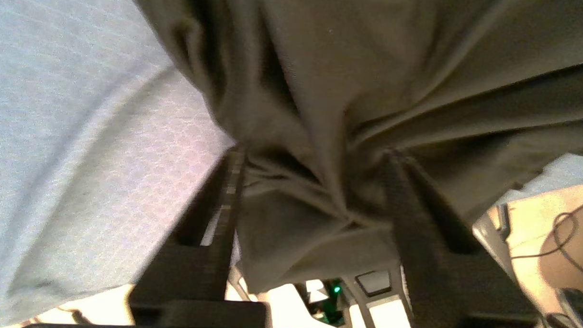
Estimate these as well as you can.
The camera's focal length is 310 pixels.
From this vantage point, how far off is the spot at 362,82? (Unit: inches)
4.8 inches
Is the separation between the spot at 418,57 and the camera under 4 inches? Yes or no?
no
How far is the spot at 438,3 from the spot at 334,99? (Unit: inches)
2.3 inches
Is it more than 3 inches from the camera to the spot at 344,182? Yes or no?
yes
